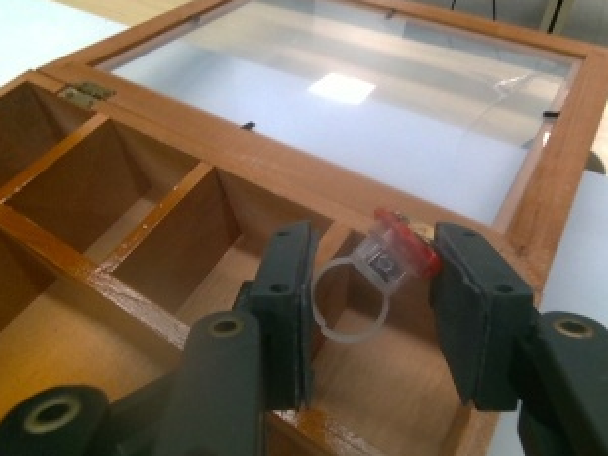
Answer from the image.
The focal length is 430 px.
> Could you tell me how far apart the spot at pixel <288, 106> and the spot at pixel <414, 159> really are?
8.0 cm.
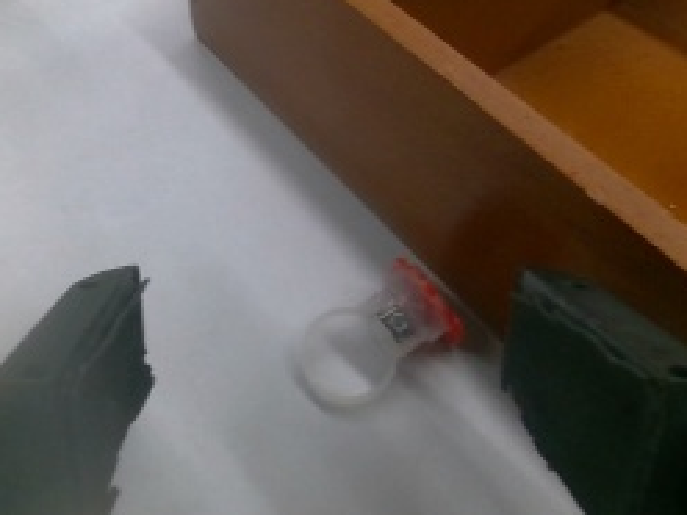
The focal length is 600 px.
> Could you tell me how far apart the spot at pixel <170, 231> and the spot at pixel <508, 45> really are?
10.9 cm.
